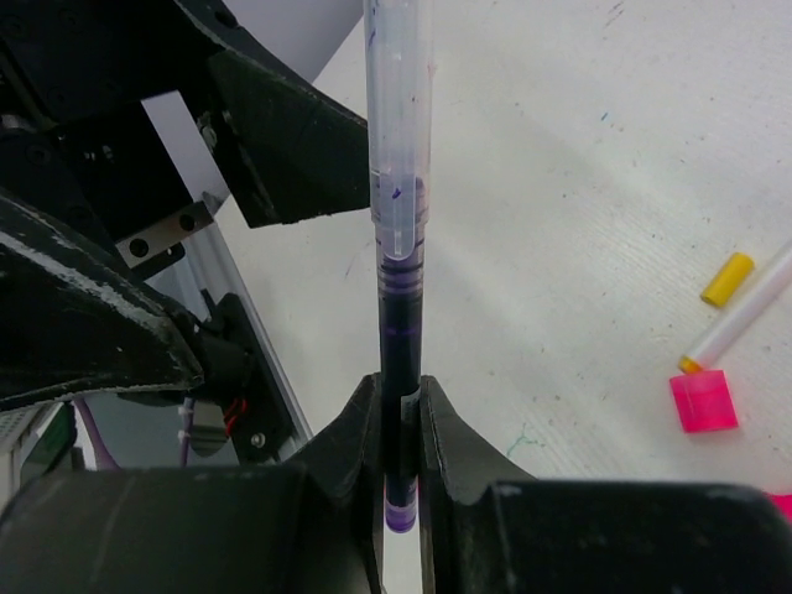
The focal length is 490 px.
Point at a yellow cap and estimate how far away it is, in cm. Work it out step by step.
Location: (735, 271)
Endpoints: (709, 304), (747, 256)
Size in pixels = √((747 - 709)² + (304 - 256)²) = 61 px
Actual size ≈ 3.3 cm
Depth = focal length × actual size / size in pixels = 490 × 3.3 / 61 = 26.5 cm
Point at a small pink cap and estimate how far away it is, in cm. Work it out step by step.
Location: (702, 396)
Endpoints: (695, 373), (711, 429)
Size in pixels = √((711 - 695)² + (429 - 373)²) = 58 px
Actual size ≈ 2.9 cm
Depth = focal length × actual size / size in pixels = 490 × 2.9 / 58 = 24.5 cm
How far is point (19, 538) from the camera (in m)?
0.031
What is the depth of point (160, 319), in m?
0.076
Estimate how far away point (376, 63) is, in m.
0.072
